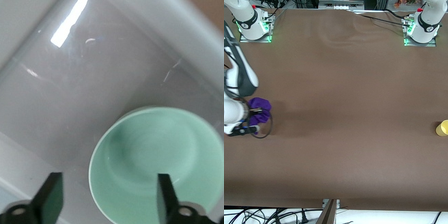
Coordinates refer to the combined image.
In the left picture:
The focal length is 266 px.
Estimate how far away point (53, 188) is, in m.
0.14
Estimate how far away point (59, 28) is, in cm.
23.8
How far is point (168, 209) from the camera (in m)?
0.12
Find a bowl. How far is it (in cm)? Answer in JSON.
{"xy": [159, 168], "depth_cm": 27.6}
